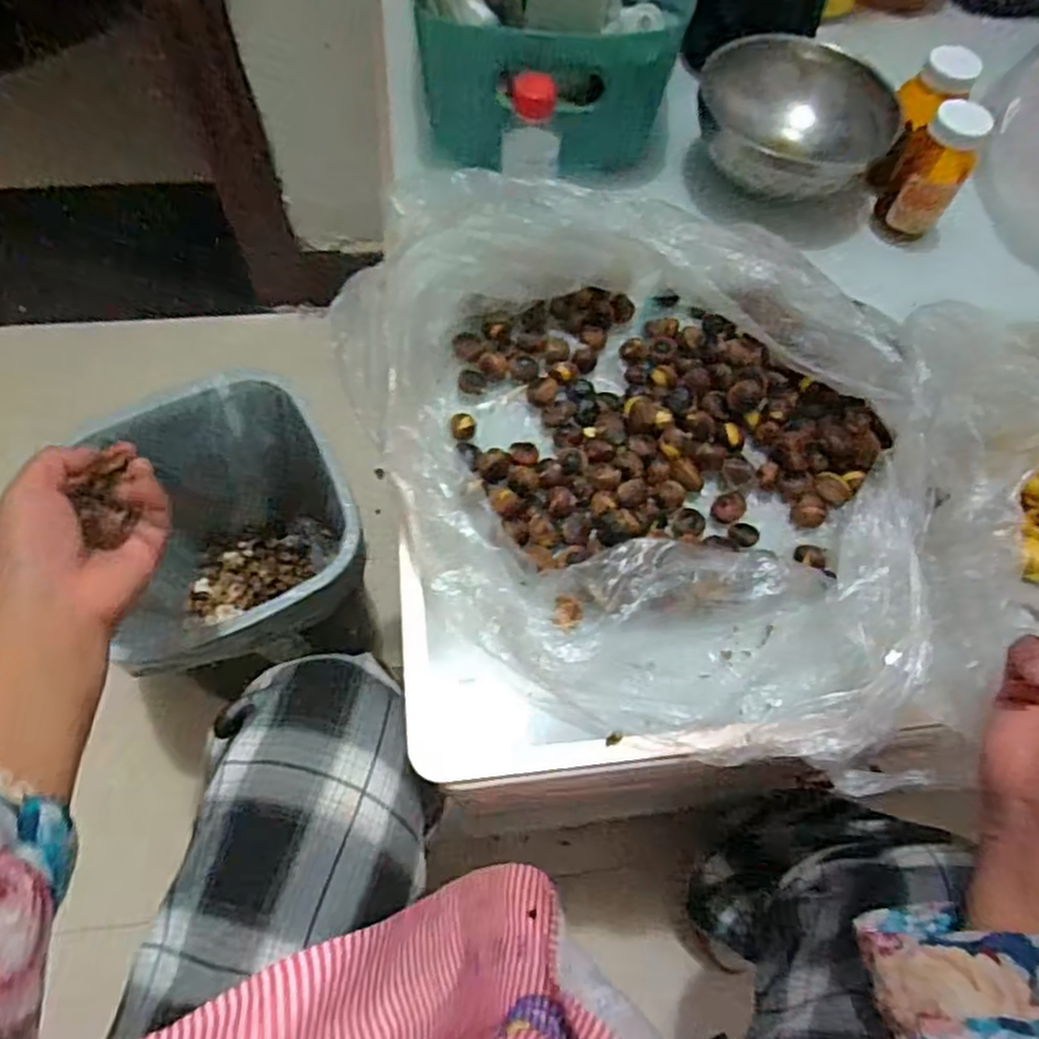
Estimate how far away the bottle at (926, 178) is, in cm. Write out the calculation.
Endpoints: (977, 103), (890, 233)
True size: about 11.9 cm
Size in pixels = sqrt((977 - 890)^2 + (233 - 103)^2) = 156 px
Focal length: about 740 px
Depth = focal length * true size / size in pixels = 740 * 11.9 / 156 = 56.4 cm
